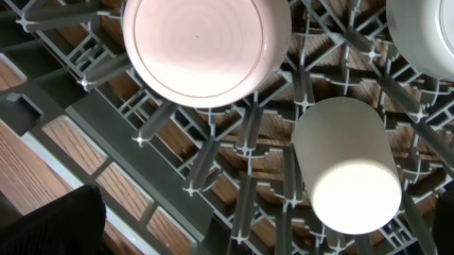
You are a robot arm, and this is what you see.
Prompt: Is the white cup @ x=344, y=152 less than 8 inches away from the gripper tips or not? Return a boolean.
Response: True

